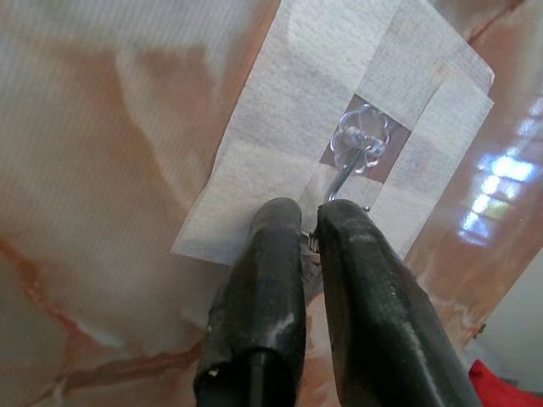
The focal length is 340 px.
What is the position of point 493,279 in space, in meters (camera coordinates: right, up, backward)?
(0.144, -0.052, -0.213)

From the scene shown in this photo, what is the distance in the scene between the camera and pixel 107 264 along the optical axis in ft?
0.316

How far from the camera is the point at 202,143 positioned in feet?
0.302

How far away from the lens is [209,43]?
0.271ft

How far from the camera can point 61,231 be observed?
87mm

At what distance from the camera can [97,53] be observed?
7.4 cm

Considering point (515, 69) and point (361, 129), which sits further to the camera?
point (515, 69)

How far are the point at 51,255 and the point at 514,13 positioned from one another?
0.556 ft

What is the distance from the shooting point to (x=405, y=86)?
112mm

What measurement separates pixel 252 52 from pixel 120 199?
0.170 ft

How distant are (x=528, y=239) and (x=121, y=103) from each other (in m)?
0.242

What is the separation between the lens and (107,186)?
8.7cm

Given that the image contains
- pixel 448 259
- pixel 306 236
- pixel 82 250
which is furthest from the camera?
pixel 448 259

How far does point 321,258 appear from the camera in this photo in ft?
0.306

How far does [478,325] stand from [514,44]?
7.58 inches

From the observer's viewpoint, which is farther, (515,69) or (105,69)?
(515,69)

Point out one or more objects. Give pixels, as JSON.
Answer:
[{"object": "board", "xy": [501, 169]}]

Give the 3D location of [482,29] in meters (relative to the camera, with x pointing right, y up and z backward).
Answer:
(0.074, 0.058, -0.116)
